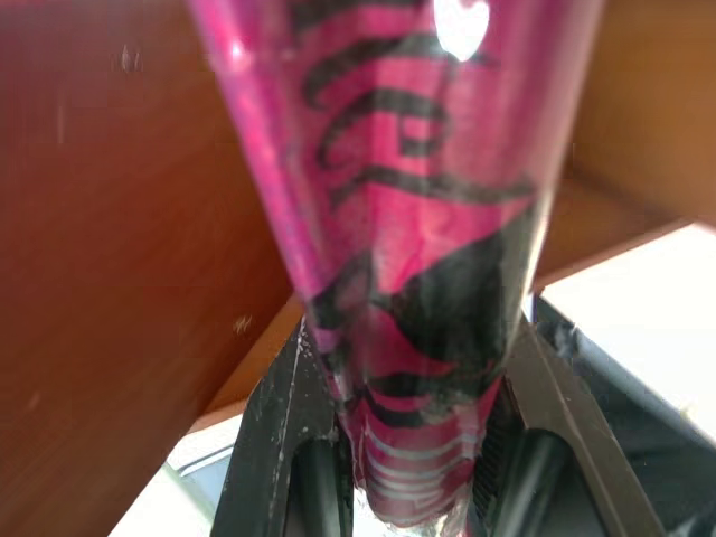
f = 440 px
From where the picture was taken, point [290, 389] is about 6.9 centimetres away.
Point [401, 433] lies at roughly 6.0 centimetres from the camera.
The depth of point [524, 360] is 7.0 centimetres.
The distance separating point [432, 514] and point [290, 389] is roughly 3.0 centimetres.
